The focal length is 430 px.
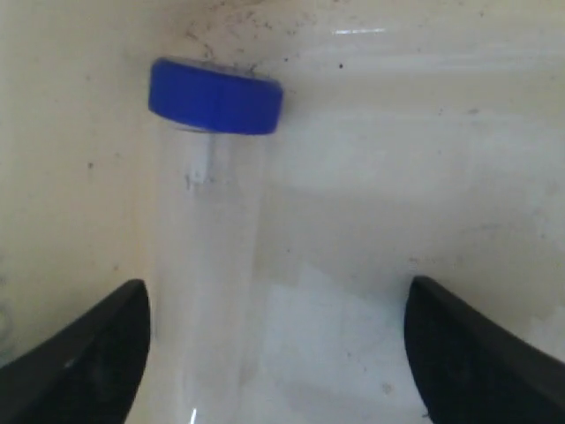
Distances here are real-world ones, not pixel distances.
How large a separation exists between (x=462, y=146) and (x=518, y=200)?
0.064 ft

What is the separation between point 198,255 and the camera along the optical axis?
0.462 ft

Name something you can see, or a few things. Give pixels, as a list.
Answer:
- clear blue-capped tube (207,257)

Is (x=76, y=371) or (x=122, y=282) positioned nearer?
(x=76, y=371)

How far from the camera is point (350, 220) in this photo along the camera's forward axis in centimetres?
12.4

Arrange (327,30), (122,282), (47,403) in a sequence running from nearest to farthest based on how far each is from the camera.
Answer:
(47,403)
(327,30)
(122,282)

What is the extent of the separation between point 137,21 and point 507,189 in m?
0.100

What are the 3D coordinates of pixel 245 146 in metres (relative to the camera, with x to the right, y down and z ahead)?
(-0.010, -0.014, 0.130)

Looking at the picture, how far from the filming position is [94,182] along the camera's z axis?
0.390ft

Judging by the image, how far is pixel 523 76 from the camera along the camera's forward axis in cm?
10.5

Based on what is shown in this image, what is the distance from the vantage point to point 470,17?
4.12 inches

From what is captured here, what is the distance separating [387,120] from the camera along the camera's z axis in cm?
11.7

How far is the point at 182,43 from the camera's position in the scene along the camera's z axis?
0.122 metres

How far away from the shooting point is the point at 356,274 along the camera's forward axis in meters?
0.127

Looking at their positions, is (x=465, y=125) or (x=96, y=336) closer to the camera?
(x=96, y=336)

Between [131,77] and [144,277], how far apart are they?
65mm

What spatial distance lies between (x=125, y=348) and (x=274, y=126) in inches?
2.68

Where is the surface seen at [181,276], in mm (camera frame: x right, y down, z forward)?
(-33, 27, 144)
